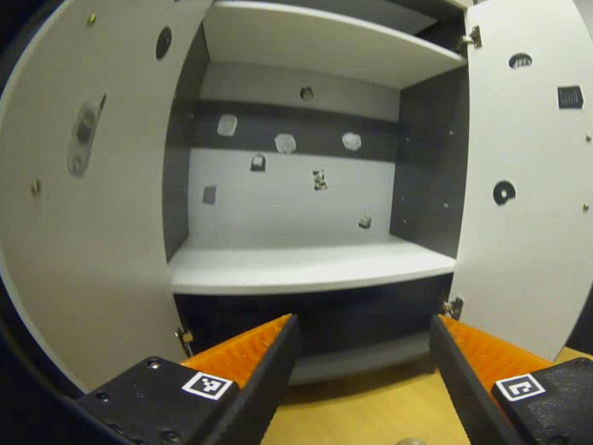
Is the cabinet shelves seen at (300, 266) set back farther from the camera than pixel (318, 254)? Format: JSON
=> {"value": false}
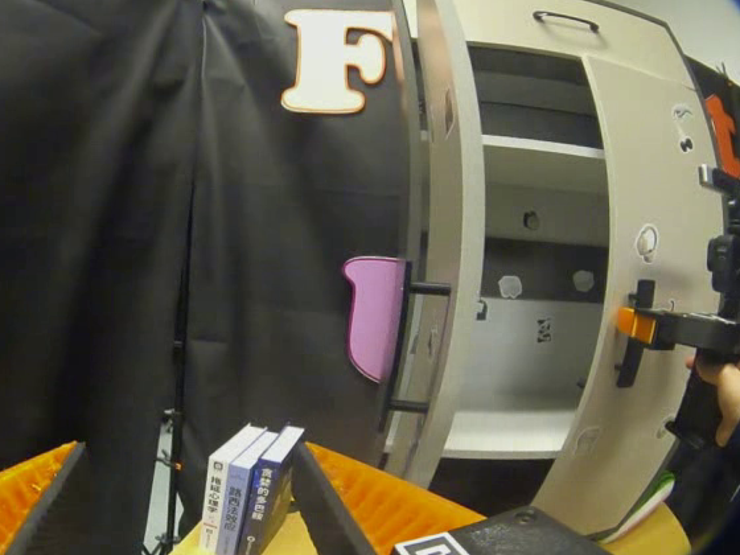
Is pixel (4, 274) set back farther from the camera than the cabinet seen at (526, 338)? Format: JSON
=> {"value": false}
